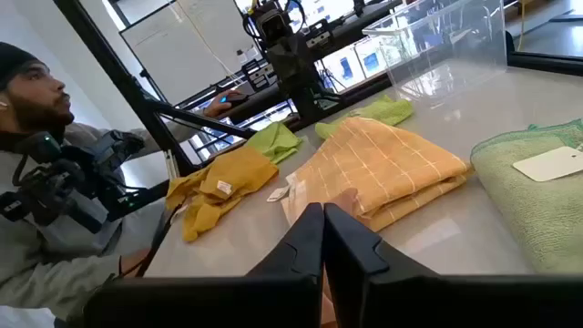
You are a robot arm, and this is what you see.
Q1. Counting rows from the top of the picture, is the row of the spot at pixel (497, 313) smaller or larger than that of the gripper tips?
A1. The row number is larger for the spot at pixel (497, 313).

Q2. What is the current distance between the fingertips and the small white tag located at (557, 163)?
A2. 26.8 cm from the fingertips.

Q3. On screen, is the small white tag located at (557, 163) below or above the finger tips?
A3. In the shot, the small white tag located at (557, 163) is above the finger tips.

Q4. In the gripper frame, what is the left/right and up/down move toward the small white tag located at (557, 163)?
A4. It's 22.0 cm right and 3.4 cm down.

